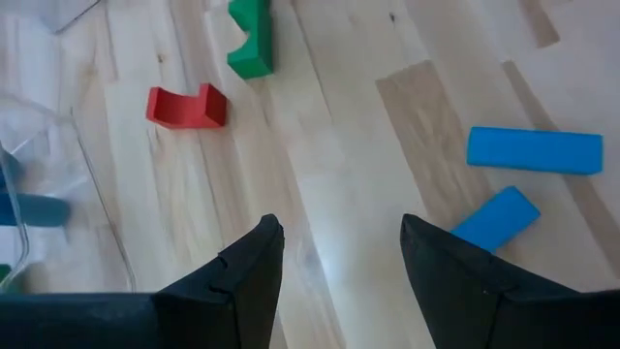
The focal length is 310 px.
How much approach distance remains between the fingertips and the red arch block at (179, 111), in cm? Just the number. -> 19.3
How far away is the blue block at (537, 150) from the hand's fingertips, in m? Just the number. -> 0.169
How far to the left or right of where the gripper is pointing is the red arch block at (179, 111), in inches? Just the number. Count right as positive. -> -5.2
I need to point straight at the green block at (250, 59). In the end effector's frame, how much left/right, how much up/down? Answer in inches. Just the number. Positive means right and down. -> -2.5, -2.3
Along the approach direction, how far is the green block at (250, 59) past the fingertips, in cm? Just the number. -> 17.9
